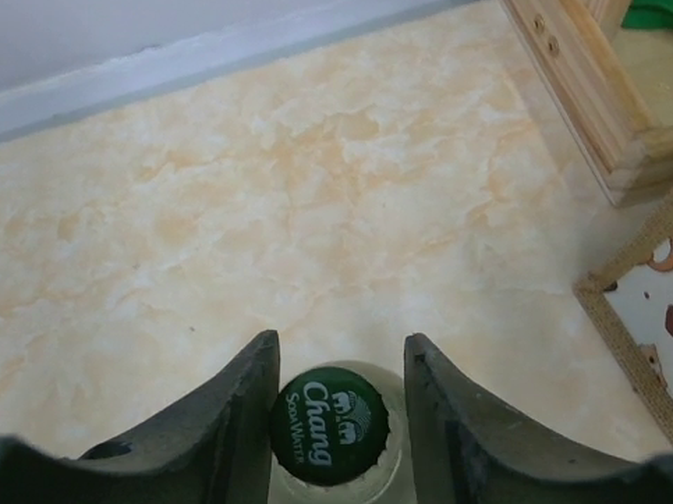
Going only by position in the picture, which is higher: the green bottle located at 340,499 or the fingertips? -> the fingertips
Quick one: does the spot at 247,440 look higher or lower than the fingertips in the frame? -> lower
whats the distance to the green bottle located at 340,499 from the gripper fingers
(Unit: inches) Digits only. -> 1.5
